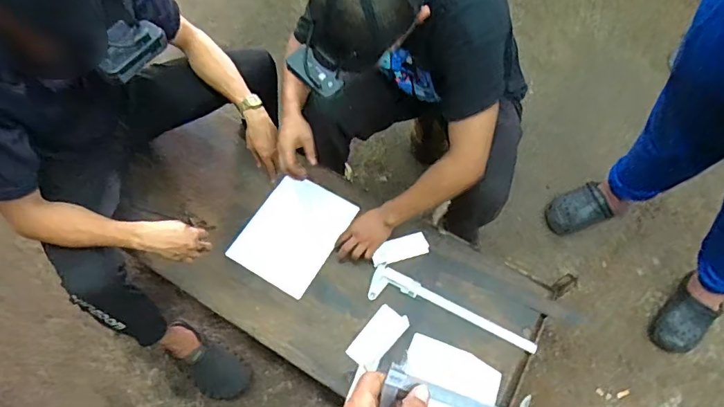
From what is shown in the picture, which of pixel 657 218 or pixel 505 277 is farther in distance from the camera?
pixel 657 218

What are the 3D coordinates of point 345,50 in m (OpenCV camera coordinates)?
(-0.027, -0.246, 0.775)

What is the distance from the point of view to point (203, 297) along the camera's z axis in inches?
44.74

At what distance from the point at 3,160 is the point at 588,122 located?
172.0 centimetres

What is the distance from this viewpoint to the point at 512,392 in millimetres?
1092

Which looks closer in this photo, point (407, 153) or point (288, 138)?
point (288, 138)

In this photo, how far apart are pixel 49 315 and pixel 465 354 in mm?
1194

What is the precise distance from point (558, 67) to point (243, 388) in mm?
1597

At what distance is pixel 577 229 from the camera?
1.54m

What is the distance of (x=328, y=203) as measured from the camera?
49.93 inches

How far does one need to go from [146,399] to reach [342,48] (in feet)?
3.58

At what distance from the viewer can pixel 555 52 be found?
1.91 meters

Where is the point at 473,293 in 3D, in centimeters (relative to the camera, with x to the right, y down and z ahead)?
(26.5, 21.2, 114.4)

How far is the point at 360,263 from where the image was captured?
1.17 metres

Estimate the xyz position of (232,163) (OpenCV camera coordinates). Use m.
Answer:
(-0.363, -0.114, 1.359)

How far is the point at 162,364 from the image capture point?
4.493ft

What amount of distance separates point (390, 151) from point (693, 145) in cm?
88.4

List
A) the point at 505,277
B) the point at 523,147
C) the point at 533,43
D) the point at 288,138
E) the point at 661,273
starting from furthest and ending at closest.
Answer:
the point at 533,43 > the point at 523,147 > the point at 661,273 > the point at 505,277 > the point at 288,138

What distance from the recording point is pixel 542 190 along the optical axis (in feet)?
5.37

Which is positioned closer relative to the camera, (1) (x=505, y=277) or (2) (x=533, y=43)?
(1) (x=505, y=277)

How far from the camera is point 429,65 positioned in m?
1.02

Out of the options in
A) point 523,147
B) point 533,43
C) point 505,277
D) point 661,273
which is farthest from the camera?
point 533,43

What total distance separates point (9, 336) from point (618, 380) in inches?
68.36
